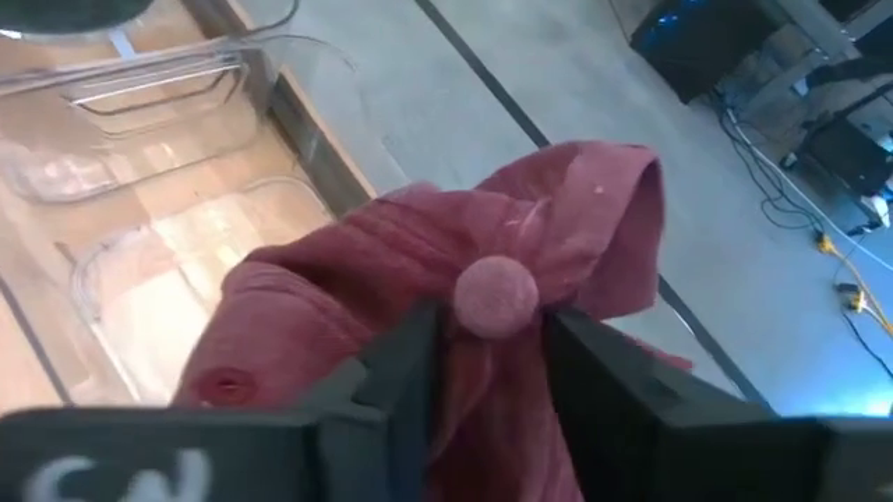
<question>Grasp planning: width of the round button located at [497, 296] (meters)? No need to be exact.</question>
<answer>My estimate is 0.02 m.</answer>
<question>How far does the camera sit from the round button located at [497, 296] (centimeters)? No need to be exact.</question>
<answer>Estimated at 9 cm.</answer>
